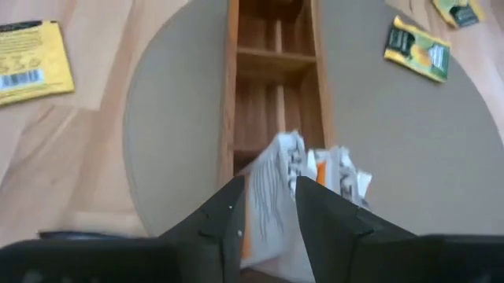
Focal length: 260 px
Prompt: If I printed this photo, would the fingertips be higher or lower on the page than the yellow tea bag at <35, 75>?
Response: In the photo, the fingertips appear lower than the yellow tea bag at <35, 75>.

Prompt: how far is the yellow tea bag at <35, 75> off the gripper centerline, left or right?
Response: About 18.2 centimetres to the left.

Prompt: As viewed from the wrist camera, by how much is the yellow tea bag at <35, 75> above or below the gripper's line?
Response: Shift 3.5 centimetres up to line up.

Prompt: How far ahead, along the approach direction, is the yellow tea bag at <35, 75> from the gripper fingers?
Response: About 11.3 centimetres.

